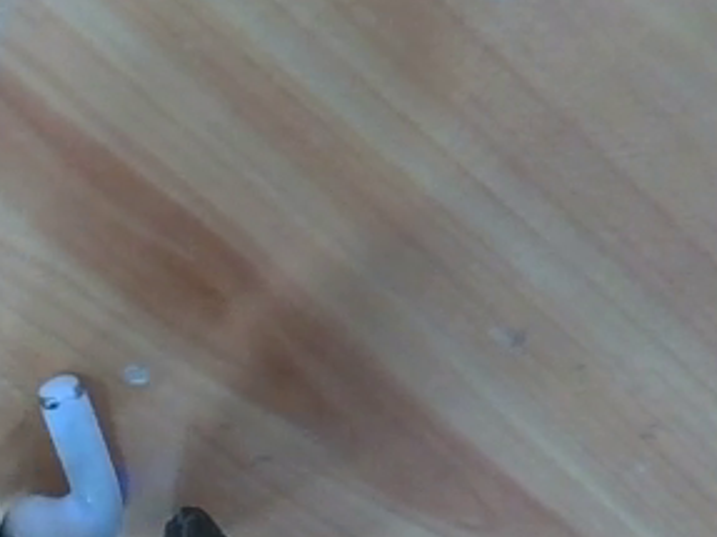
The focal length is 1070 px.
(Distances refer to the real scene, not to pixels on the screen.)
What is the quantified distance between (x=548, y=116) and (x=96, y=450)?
6.8cm

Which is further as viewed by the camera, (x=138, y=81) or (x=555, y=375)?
(x=555, y=375)

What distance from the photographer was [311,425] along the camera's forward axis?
140 millimetres

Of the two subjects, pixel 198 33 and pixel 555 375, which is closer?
pixel 198 33

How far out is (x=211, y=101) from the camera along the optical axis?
11.8 cm

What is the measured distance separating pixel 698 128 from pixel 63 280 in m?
0.071

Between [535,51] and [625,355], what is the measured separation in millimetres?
40

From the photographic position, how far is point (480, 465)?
14.5cm

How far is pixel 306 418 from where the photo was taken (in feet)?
0.458

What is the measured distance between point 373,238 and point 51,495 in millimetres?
59

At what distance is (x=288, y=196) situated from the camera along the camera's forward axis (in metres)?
0.124

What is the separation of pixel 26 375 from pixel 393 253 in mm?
49

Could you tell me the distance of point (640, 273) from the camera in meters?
0.132

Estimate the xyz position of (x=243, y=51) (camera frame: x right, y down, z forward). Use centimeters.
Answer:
(-1.2, -2.3, 11.5)

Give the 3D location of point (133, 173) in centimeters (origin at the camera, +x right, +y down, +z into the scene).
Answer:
(-2.5, -1.1, 12.1)

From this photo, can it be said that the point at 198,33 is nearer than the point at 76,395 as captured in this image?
Yes

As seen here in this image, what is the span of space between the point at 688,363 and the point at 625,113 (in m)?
0.034

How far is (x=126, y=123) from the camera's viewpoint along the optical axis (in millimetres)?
118

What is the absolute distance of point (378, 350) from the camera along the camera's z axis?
5.31 inches

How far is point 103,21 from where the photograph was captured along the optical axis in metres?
0.112

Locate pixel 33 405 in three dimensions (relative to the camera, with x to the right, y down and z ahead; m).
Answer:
(-0.043, 0.018, 0.137)
